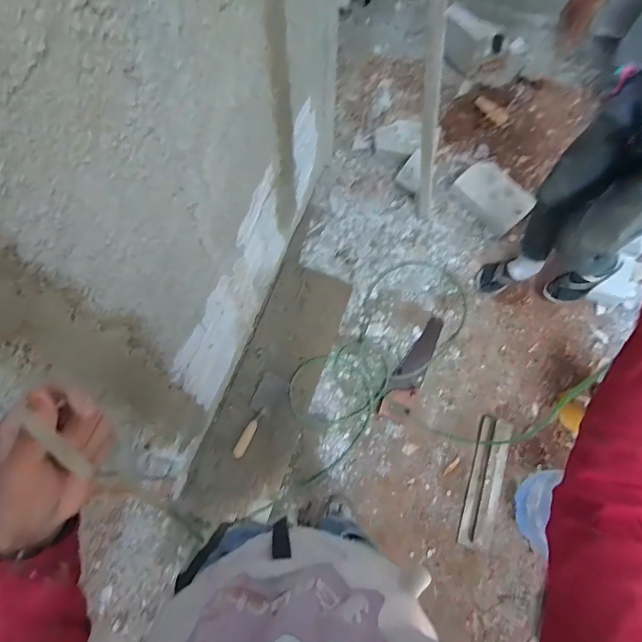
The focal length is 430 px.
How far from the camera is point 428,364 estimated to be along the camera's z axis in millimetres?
1572

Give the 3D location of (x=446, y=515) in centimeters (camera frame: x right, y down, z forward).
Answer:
(41.3, 63.8, 140.3)

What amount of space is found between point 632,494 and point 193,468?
1.29 meters

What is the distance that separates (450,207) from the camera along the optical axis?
1.81 m

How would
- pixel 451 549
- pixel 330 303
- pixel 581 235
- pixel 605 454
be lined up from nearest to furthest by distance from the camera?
pixel 605 454
pixel 581 235
pixel 451 549
pixel 330 303

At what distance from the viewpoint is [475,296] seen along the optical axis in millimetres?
1695

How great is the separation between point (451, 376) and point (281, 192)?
2.928 feet

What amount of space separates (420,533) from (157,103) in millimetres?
1383

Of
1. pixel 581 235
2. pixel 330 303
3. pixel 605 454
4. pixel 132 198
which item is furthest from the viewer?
pixel 330 303

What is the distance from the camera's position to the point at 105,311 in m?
0.69

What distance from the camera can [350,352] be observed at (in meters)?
1.58

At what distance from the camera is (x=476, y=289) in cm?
165.8

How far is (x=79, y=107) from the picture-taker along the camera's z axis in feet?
1.72

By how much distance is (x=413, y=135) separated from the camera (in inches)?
74.52

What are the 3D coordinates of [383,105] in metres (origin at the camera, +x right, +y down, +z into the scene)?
(0.304, -1.053, 2.093)

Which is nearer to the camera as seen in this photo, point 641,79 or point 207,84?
point 207,84

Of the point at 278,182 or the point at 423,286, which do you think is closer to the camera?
the point at 278,182

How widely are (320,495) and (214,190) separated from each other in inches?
39.37

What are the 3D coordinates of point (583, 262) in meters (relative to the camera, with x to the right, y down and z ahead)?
(0.738, -0.164, 1.202)

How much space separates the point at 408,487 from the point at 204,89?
1.28 metres

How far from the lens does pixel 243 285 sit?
4.442 ft

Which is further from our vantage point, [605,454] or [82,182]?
[82,182]

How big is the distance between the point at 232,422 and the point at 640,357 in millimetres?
1260
